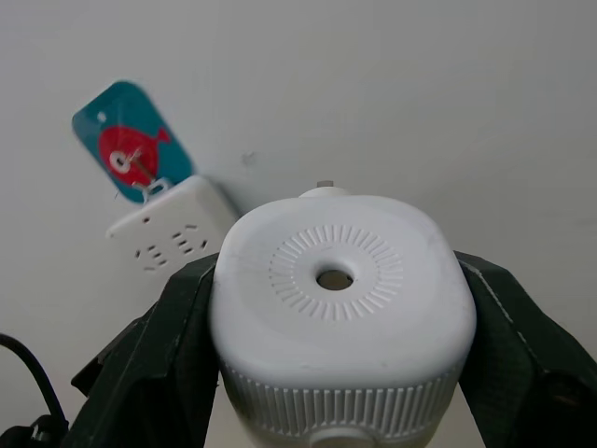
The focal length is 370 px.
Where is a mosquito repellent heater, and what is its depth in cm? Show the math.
Pixel: (342, 312)
Opposite edges: (211, 317), (475, 317)
Size in pixels = 475 - 211 = 264 px
True size ≈ 5.2 cm
Depth = focal length * true size / size in pixels = 370 * 5.2 / 264 = 7.3 cm
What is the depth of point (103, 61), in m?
0.246
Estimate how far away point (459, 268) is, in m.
0.080
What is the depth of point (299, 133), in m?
0.239
